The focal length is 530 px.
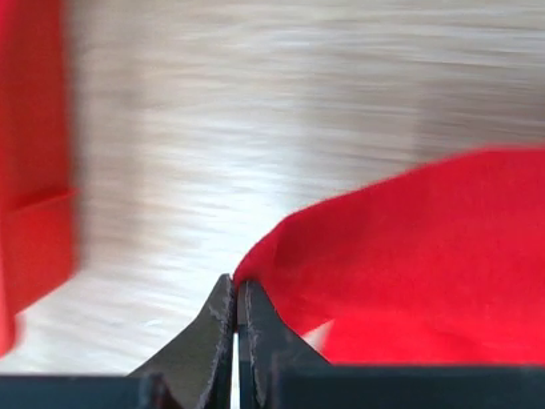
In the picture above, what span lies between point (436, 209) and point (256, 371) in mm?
142

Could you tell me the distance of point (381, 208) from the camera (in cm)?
20.2

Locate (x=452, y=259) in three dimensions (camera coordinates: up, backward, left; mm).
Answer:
(-21, -206, -70)

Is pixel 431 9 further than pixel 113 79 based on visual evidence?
No

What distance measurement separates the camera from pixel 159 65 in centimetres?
26.4

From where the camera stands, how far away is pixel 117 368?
12.58 inches

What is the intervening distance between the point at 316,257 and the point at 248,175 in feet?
0.252

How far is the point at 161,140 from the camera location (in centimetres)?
27.3

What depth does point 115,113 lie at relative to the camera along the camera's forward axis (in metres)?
0.278

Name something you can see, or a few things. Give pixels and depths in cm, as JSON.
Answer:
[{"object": "red cloth", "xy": [451, 264], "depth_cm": 20.6}]

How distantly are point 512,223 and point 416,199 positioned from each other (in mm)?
38

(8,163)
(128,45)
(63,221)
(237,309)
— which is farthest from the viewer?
(63,221)

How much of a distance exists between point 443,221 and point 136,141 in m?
0.161

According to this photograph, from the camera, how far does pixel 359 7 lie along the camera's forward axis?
0.743ft

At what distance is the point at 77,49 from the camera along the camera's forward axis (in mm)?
277

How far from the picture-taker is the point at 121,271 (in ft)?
0.988

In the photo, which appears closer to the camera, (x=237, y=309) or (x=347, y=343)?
(x=237, y=309)

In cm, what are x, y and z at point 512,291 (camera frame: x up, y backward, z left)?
(-3.4, -20.8, -9.5)
